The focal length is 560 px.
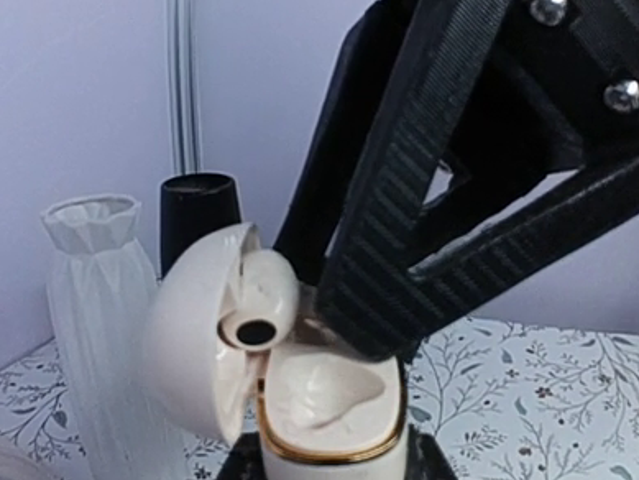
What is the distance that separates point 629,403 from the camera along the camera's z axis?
49.7 centimetres

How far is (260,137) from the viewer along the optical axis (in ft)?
2.625

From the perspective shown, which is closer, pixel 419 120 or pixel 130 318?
pixel 419 120

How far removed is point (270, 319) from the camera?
87mm

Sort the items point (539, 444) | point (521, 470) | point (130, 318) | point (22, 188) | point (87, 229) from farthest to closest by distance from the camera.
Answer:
point (22, 188), point (539, 444), point (521, 470), point (130, 318), point (87, 229)

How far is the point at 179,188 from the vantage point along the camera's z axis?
505mm

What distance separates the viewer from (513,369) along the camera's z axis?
58.1cm

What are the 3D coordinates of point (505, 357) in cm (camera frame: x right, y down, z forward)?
(20.8, 13.6, 60.5)

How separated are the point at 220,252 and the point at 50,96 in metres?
0.617

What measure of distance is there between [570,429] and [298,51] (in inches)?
22.59

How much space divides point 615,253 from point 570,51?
0.673 meters

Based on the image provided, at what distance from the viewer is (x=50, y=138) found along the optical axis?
1.998ft

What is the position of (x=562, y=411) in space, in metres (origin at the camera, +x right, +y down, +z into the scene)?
(0.237, 0.175, 0.503)

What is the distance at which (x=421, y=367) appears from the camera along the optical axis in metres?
0.601

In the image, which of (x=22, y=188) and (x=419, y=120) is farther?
(x=22, y=188)

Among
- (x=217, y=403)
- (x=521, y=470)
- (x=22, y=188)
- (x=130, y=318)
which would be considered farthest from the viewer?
(x=22, y=188)

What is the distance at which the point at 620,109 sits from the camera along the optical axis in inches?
3.40

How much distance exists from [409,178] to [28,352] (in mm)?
660

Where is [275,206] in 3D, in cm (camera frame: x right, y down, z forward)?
(-6.6, -5.0, 82.9)

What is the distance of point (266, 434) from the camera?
75 mm

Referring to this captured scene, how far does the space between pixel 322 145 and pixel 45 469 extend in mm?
420

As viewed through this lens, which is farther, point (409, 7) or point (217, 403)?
point (409, 7)

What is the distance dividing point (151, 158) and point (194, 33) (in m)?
0.198
